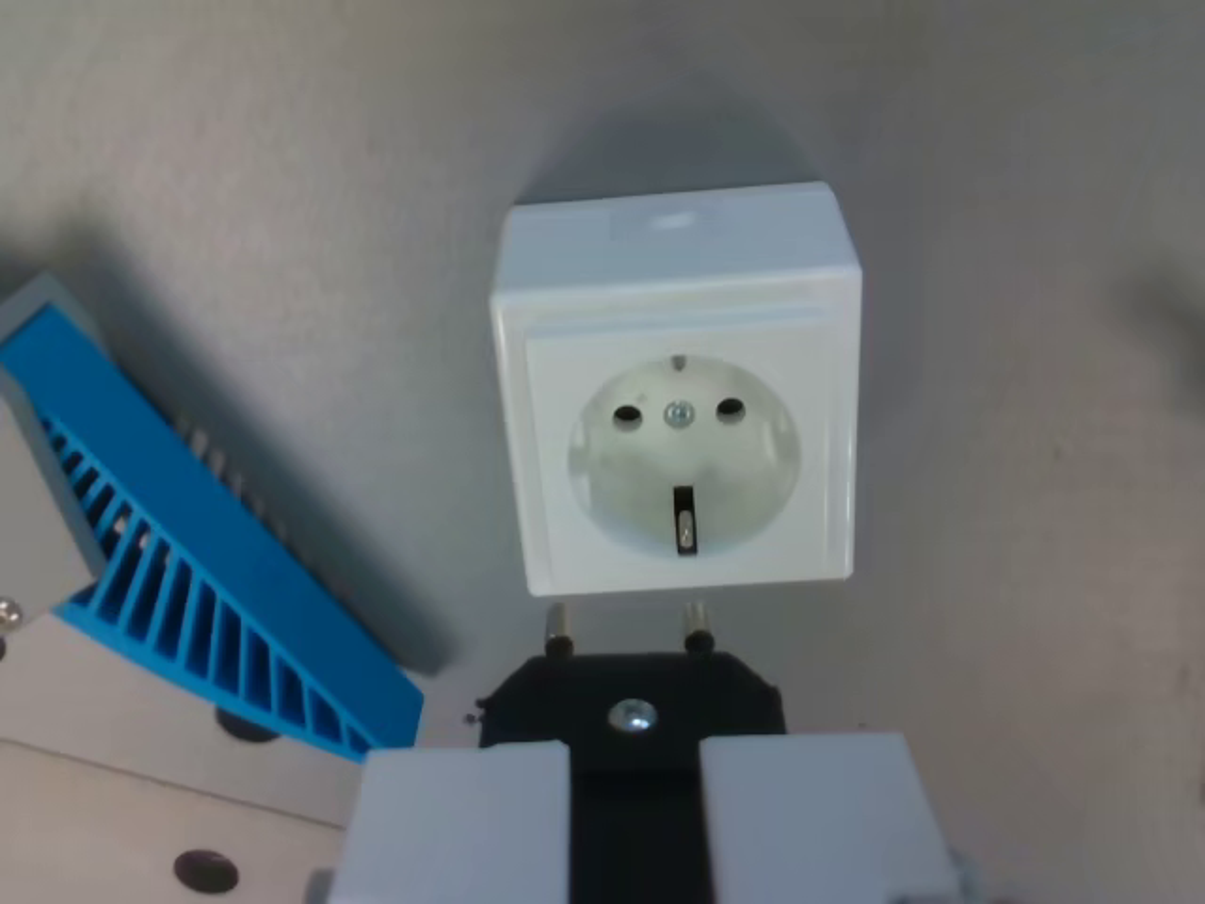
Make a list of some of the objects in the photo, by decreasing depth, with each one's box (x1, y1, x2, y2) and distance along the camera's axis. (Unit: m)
blue plastic part: [0, 307, 422, 759]; 0.235 m
white power socket: [491, 183, 862, 595]; 0.206 m

